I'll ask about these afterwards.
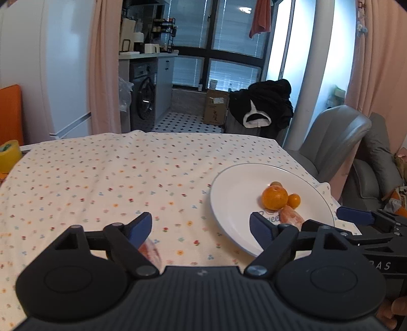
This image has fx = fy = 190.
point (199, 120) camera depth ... 2.59 metres
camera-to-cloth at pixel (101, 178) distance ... 0.30 metres
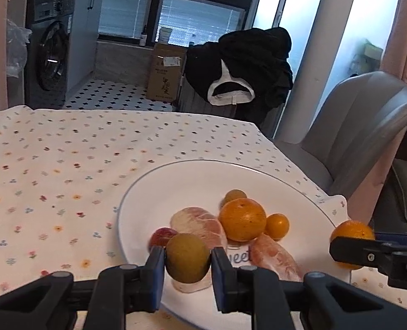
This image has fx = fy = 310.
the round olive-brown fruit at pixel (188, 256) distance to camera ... 0.14 metres
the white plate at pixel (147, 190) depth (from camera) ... 0.27 metres
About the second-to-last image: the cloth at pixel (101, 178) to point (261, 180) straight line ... 0.29 metres
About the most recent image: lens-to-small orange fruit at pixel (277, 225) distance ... 0.29 metres
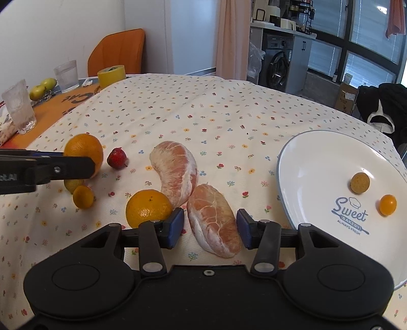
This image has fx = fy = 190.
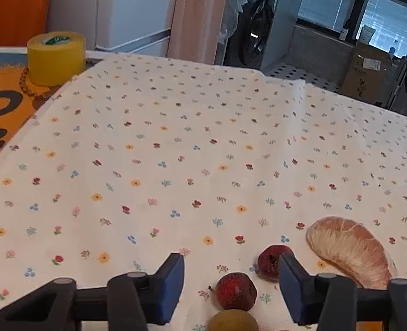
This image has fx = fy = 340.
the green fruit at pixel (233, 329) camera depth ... 0.16 metres
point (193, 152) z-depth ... 0.31 metres
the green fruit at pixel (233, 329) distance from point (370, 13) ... 2.85 metres
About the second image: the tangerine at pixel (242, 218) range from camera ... 0.27 metres
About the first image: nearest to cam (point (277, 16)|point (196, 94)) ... Point (277, 16)
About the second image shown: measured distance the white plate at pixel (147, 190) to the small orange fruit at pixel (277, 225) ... 0.13 metres
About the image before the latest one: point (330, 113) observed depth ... 0.35 metres
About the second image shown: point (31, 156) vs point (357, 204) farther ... Point (357, 204)
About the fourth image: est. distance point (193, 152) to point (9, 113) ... 0.22 metres
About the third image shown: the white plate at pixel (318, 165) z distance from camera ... 0.20 metres
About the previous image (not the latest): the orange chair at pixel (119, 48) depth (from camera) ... 0.87 metres
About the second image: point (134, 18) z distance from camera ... 2.49 metres
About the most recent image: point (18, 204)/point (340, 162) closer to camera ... Point (18, 204)
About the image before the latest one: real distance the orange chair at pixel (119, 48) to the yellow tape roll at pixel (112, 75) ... 0.71 metres
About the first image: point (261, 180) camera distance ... 0.33 metres
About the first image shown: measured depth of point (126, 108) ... 1.40 metres
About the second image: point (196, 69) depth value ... 1.14 metres
